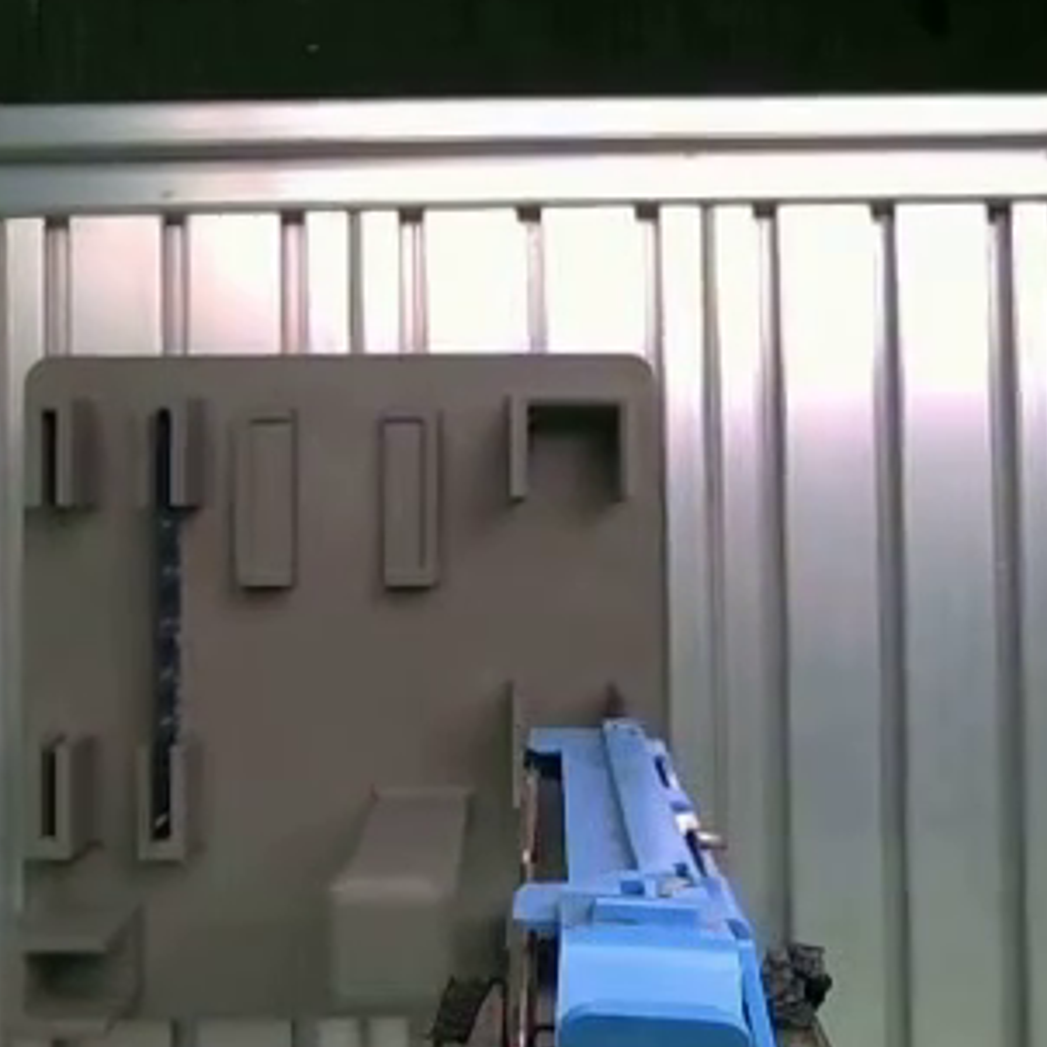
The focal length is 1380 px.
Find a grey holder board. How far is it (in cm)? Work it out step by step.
Location: (407, 549)
Opposite edges: (26, 695), (663, 695)
Size in the image = 663 - 26 = 637 px
Actual size ~ 20.8 cm
Depth = focal length * actual size / size in the image = 1380 * 20.8 / 637 = 45.1 cm
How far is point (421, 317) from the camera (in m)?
0.46
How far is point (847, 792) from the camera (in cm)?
45.6
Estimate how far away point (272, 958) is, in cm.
44.5
